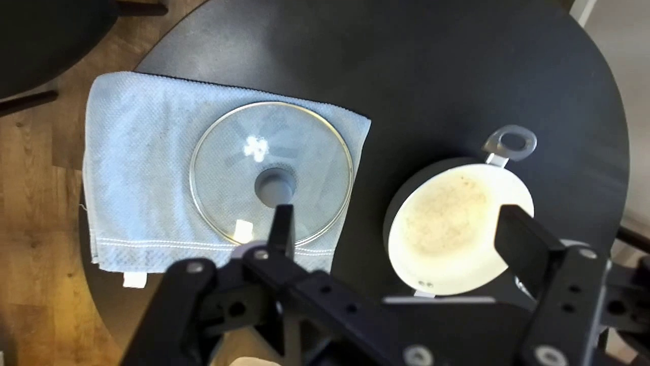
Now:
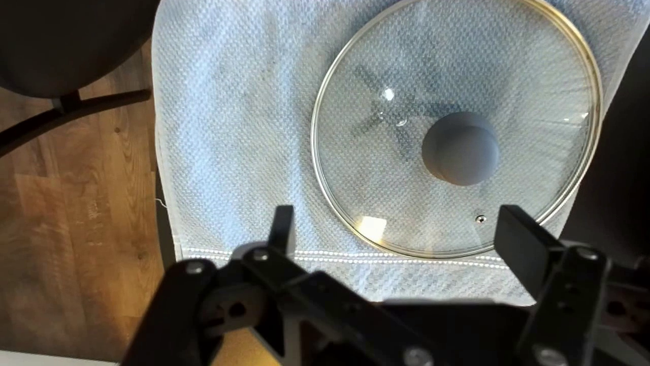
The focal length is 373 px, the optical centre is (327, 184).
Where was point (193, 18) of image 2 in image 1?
[117, 99]
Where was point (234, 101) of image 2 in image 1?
[140, 148]
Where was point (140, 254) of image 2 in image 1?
[33, 243]
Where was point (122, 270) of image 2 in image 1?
[11, 258]
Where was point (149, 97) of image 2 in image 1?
[56, 99]
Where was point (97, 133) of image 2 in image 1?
out of view
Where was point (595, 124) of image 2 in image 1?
[351, 177]
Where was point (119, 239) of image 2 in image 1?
[11, 228]
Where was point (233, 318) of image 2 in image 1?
on the gripper
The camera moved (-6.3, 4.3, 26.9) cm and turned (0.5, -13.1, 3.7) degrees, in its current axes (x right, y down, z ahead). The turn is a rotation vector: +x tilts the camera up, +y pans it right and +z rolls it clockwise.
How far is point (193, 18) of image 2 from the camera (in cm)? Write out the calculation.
Match in image 1: (117, 99)
Lens distortion: small
Corrected for the turn = (117, 99) rotated by (-0.5, 13.1, -3.7) degrees = (214, 120)
Shift in y = 120 - 18 = 102 px
Pixels from centre = 120 - 184 = -64 px
Depth = (focal length * move down - pixels from centre * move ahead) / shift = (373 * 4.3 - (-64) * 26.9) / 102 = (1603.9 - (-1721.6)) / 102 = 3325.5 / 102 = 32.6 cm
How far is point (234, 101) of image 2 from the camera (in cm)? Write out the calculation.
Match in image 1: (140, 148)
Lens distortion: small
Corrected for the turn = (140, 148) rotated by (-0.5, 13.1, -3.7) degrees = (236, 163)
Shift in y = 163 - 101 = 62 px
Pixels from centre = 163 - 184 = -21 px
Depth = (focal length * move down - pixels from centre * move ahead) / shift = (373 * 4.3 - (-21) * 26.9) / 62 = (1603.9 - (-564.9)) / 62 = 2168.8 / 62 = 35.0 cm
